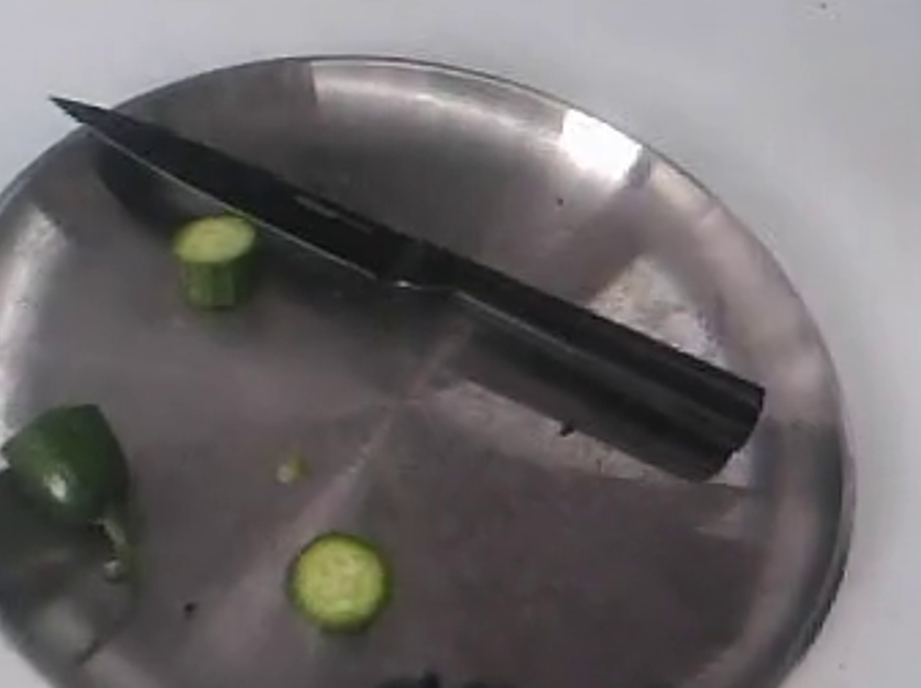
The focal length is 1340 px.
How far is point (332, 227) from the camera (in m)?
0.417
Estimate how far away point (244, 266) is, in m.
0.402
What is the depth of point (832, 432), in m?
0.408
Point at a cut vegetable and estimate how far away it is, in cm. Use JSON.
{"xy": [340, 580], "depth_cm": 34.5}
